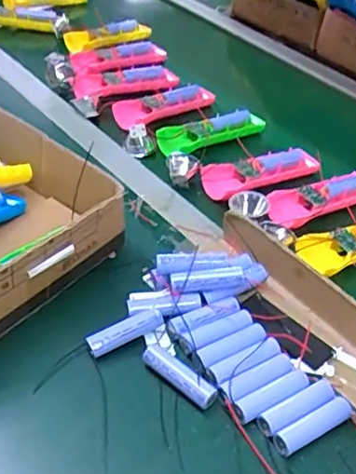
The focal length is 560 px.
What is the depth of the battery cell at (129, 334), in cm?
46.5
